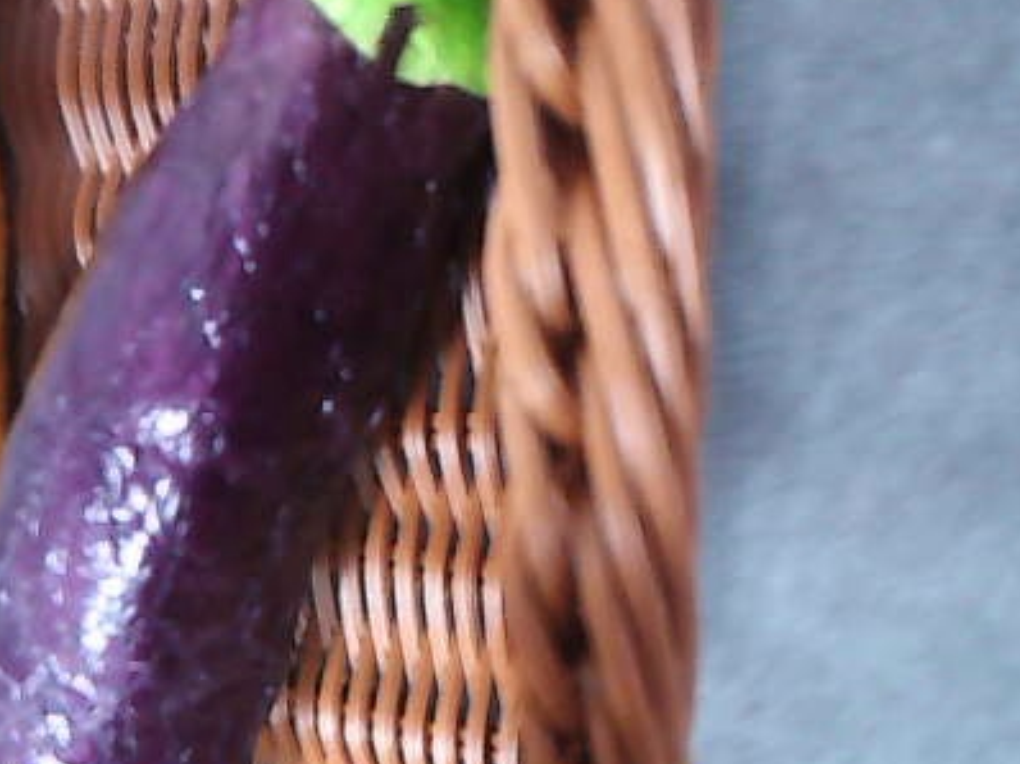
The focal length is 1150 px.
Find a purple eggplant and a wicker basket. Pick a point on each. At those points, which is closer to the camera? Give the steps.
Purple eggplant: pixel (239, 332), depth: about 13.1 cm
Wicker basket: pixel (393, 734), depth: about 16.8 cm
Comparison: 13.1 < 16.8
Answer: purple eggplant
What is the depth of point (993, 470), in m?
0.151
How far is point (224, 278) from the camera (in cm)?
12.9
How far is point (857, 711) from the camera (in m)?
0.165
